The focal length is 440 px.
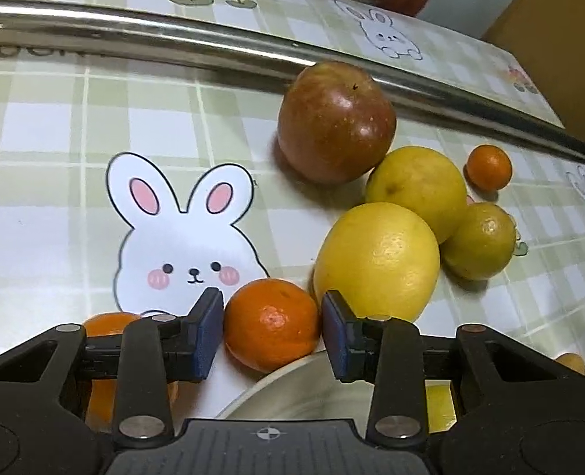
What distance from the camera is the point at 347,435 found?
2.48 inches

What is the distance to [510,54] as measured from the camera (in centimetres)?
56.6

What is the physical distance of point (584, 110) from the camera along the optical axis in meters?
0.546

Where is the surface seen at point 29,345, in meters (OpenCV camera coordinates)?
(-0.058, 0.026, 0.083)

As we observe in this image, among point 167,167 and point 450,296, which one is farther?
point 450,296

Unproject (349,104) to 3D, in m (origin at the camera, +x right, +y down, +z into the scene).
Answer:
(0.027, -0.063, 0.199)

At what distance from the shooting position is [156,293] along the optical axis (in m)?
0.170

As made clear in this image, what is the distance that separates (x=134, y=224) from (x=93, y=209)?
0.064 feet

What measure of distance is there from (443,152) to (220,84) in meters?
0.180

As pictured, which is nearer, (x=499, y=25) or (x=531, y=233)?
(x=531, y=233)

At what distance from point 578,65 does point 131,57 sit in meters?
0.625

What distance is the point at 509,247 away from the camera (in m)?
0.235

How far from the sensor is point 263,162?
9.03 inches

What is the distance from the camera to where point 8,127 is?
16.9cm

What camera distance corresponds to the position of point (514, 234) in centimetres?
23.8

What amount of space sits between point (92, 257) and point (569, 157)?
52.5cm

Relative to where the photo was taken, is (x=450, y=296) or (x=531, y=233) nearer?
(x=450, y=296)
